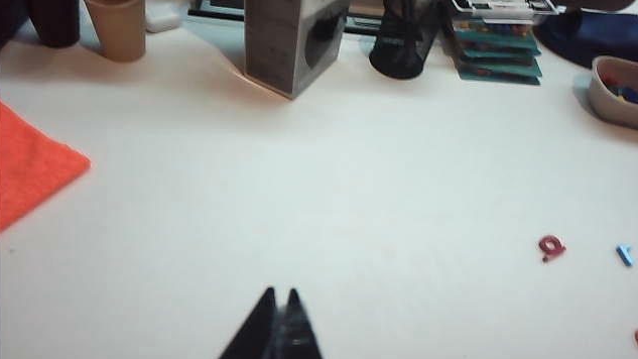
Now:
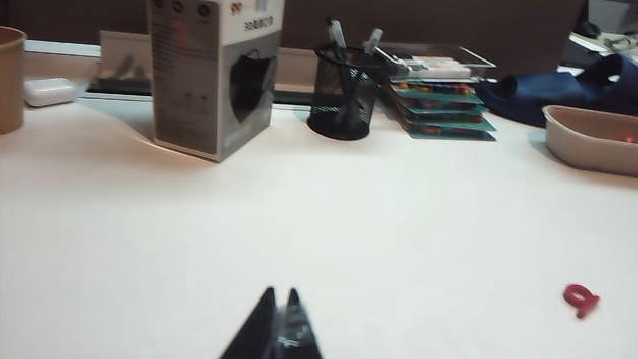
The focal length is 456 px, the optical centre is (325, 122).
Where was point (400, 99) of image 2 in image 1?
[458, 39]
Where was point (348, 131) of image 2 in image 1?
[404, 70]
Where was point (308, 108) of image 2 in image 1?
[373, 39]
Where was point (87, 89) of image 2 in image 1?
[189, 11]
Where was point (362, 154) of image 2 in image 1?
[413, 96]
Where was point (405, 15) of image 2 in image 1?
out of view
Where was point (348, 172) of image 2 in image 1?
[396, 116]
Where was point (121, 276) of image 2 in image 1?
[230, 198]
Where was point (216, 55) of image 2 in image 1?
[296, 26]
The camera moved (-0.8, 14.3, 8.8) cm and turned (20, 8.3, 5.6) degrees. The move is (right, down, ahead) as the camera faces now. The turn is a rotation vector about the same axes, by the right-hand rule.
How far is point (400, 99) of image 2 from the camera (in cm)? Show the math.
In image 1: (458, 39)
Lens distortion: small
Corrected for the turn = (458, 39) rotated by (-20, -8.3, -5.6) degrees = (387, 191)
Disparity in y = 191 − 99 = 92 px
Pixels from centre = 191 − 122 = 69 px
Depth = (focal length × move down − pixels from centre × move ahead) / disparity = (456 × 14.3 − 69 × 8.8) / 92 = (6520.8 − 607.2) / 92 = 5913.6 / 92 = 64.3 cm
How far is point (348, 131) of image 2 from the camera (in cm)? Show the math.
In image 1: (404, 70)
Lens distortion: small
Corrected for the turn = (404, 70) rotated by (-20, -8.3, -5.6) degrees = (340, 227)
Disparity in y = 227 − 131 = 96 px
Pixels from centre = 227 − 122 = 105 px
Depth = (focal length × move down − pixels from centre × move ahead) / disparity = (456 × 14.3 − 105 × 8.8) / 96 = (6520.8 − 924) / 96 = 5596.8 / 96 = 58.3 cm
